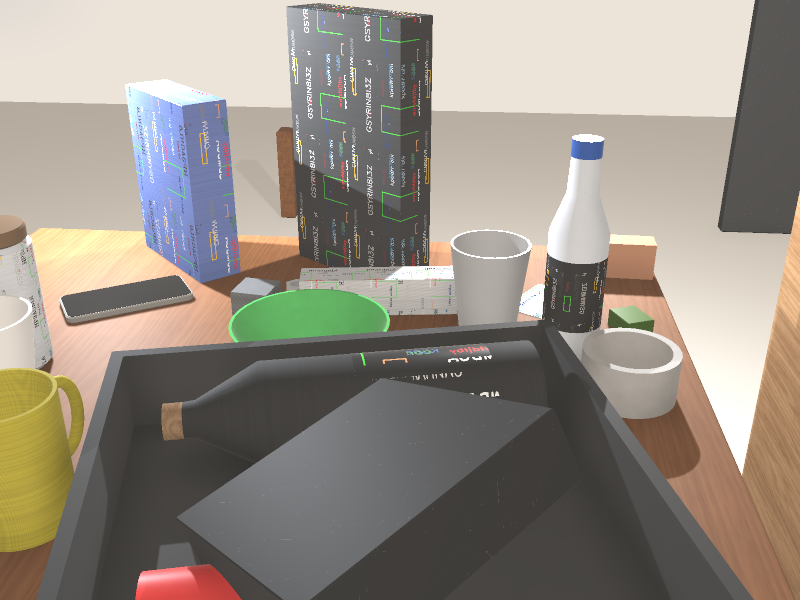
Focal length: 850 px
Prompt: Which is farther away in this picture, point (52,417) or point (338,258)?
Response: Point (338,258).

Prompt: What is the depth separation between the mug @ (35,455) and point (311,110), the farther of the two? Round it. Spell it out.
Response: Forty-four centimetres.

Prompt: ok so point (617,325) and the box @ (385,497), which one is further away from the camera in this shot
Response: Point (617,325).

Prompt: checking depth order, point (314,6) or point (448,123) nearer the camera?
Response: Point (314,6).

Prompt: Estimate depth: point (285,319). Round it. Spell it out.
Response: Ninety-two centimetres.

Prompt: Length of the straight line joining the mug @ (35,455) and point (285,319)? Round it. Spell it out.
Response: Thirty-five centimetres.

